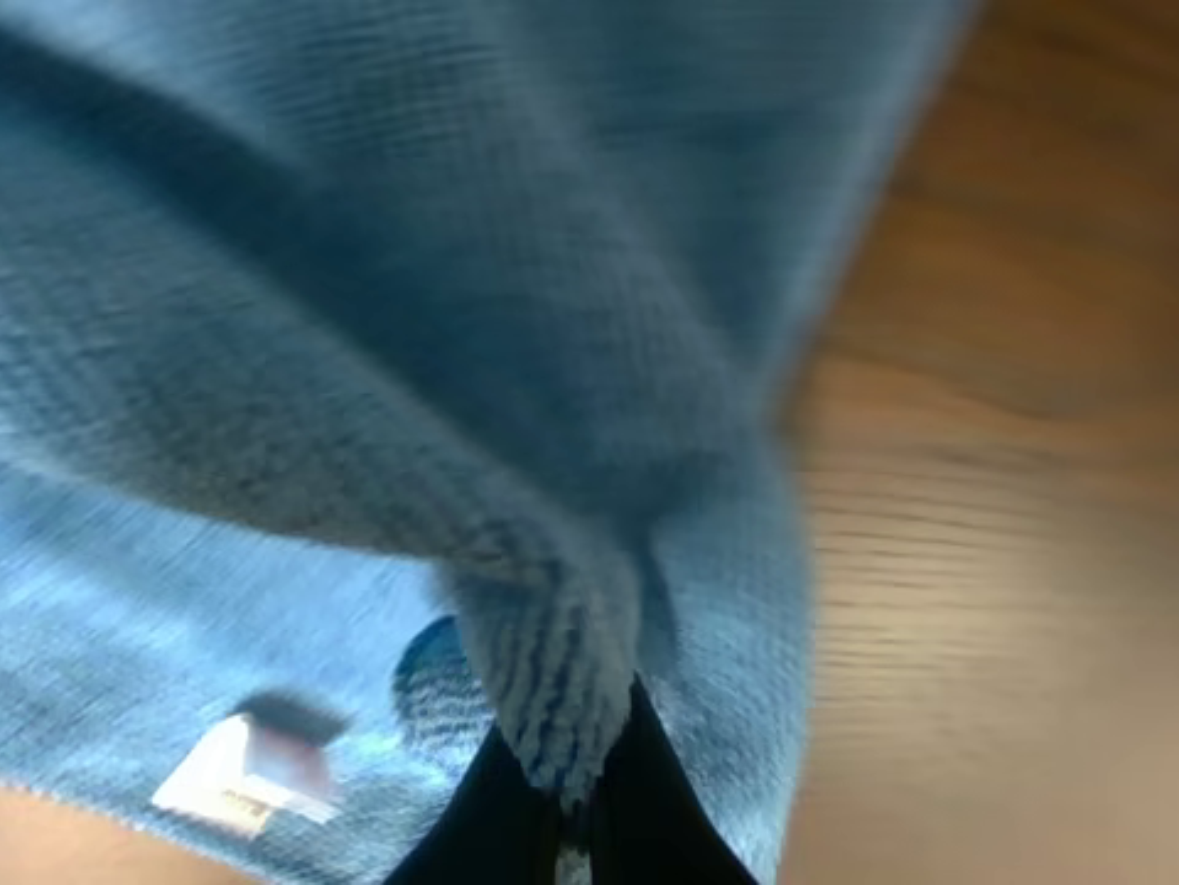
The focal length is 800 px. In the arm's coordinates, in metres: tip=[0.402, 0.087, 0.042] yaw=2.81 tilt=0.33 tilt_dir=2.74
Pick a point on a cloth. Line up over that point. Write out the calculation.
Cloth: at (310, 291)
Spot straight below the gripper: (476, 513)
Gap right in the picture ≈ -0.022 m
Gap up in the picture ≈ 0.042 m
Picture right, in the arm's axes = (cos(yaw), sin(yaw)) = (cos(2.81), sin(2.81)) = (-0.946, 0.326)
Picture up, in the arm's axes = (-sin(yaw), cos(yaw)) = (-0.326, -0.946)
Move = gap right × picture right + gap up × picture up = -0.022 × (-0.946, 0.326) + 0.042 × (-0.326, -0.946) = (0.007, -0.047) m
Goal = tip + move = (0.402, 0.087) + (0.007, -0.047) = (0.409, 0.040) m
Distance to move = √(0.007² + (-0.047)²) = 0.048 m
Lined up before moving (within 0.02 m)? 0.048 ≥ 0.02, so no
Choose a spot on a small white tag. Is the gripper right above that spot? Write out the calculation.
Small white tag: at (254, 770)
Spot straight below the gripper: (476, 513)
Gap right in the picture ≈ -0.044 m
Gap up in the picture ≈ -0.045 m
Picture right, in the arm's axes = (cos(yaw), sin(yaw)) = (cos(2.81), sin(2.81)) = (-0.946, 0.326)
Picture up, in the arm's axes = (-sin(yaw), cos(yaw)) = (-0.326, -0.946)
Move = gap right × picture right + gap up × picture up = -0.044 × (-0.946, 0.326) + (-0.045) × (-0.326, -0.946) = (0.056, 0.028) m
Goal = tip + move = (0.402, 0.087) + (0.056, 0.028) = (0.458, 0.115) m
Distance to move = √(0.056² + 0.028²) = 0.063 m
Lined up (within 0.02 m)? 0.063 ≥ 0.02, so no
